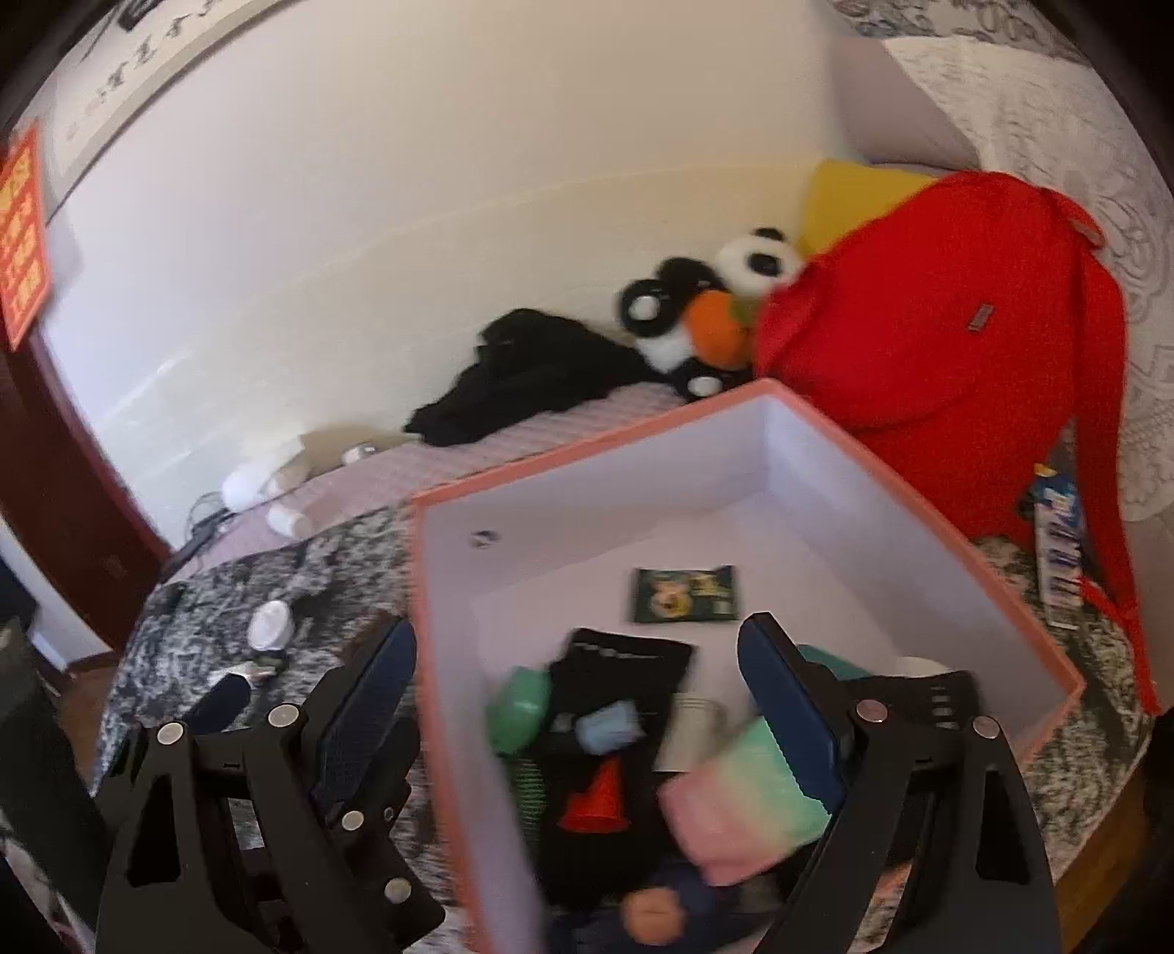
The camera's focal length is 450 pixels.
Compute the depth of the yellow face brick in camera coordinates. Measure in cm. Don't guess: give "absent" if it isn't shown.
absent
Can you estimate how long the packet at (684, 595) is? Measure in cm. Don't guess: give "absent" if it isn't shown.
9.1 cm
Point to a black pouch, then give the depth in cm. Don't guess: give "absent" if it isn't shown.
(624, 676), 30.8 cm
Any red cone in view?
Yes
